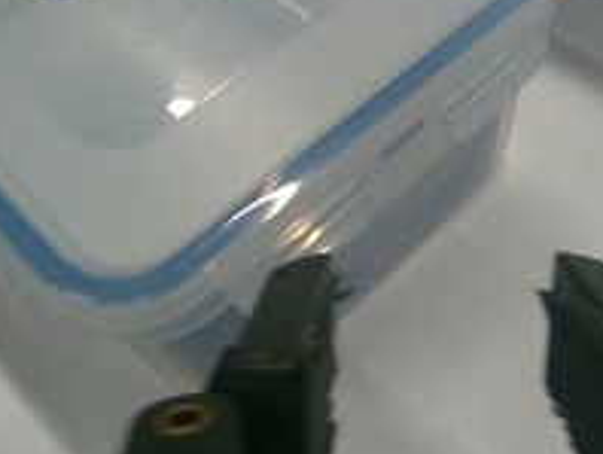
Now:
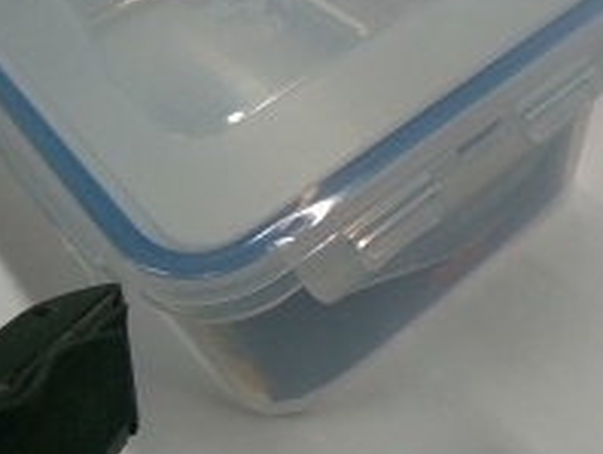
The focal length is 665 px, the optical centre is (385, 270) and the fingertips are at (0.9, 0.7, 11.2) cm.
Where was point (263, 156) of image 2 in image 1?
[187, 171]
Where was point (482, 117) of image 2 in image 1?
[404, 121]
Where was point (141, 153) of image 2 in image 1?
[60, 173]
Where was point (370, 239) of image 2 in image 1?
[298, 251]
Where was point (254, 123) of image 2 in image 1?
[176, 136]
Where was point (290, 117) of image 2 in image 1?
[213, 128]
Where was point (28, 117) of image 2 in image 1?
out of view
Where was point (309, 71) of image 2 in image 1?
[229, 78]
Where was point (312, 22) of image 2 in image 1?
[229, 24]
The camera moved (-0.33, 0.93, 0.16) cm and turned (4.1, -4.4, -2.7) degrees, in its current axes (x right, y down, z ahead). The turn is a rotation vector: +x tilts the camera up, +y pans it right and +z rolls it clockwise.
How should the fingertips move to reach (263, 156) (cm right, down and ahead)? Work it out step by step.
In image 1: (187, 171)
Lens distortion: small
Corrected for the turn = (187, 171) rotated by (-4.1, 4.4, 2.7) degrees = (246, 213)
Parallax in y = 213 - 156 = 57 px
Pixels from centre = 213 - 270 = -57 px
Depth = (focal length * move down - pixels from centre * move ahead) / parallax = (665 * 0.93 - (-57) * 0.16) / 57 = (618.45 - (-9.12)) / 57 = 627.57 / 57 = 11.0 cm
Right of the camera = (x - centre x) * depth / focal length = (263 - 385) * 11.0 / 665 = -2.0 cm
Down from the camera = (y - centre y) * depth / focal length = (156 - 270) * 11.0 / 665 = -1.9 cm
Offset = (right, down, depth) - fingertips = (-2.0, -1.9, 11.0) - (0.9, 0.7, 11.2) = (-2.9, -2.6, -0.2) cm
Is that point where the fingertips would close? no
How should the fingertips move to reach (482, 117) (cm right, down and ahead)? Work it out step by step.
In image 1: (404, 121)
Lens distortion: small
Corrected for the turn = (404, 121) rotated by (-4.1, 4.4, 2.7) degrees = (461, 172)
Parallax in y = 172 - 117 = 55 px
Pixels from centre = 172 - 270 = -98 px
Depth = (focal length * move down - pixels from centre * move ahead) / parallax = (665 * 0.93 - (-98) * 0.16) / 55 = (618.45 - (-15.68)) / 55 = 634.13 / 55 = 11.5 cm
Right of the camera = (x - centre x) * depth / focal length = (482 - 385) * 11.5 / 665 = 1.7 cm
Down from the camera = (y - centre y) * depth / focal length = (117 - 270) * 11.5 / 665 = -2.6 cm
Offset = (right, down, depth) - fingertips = (1.7, -2.6, 11.5) - (0.9, 0.7, 11.2) = (0.8, -3.3, 0.3) cm
Is that point where the fingertips would close? no
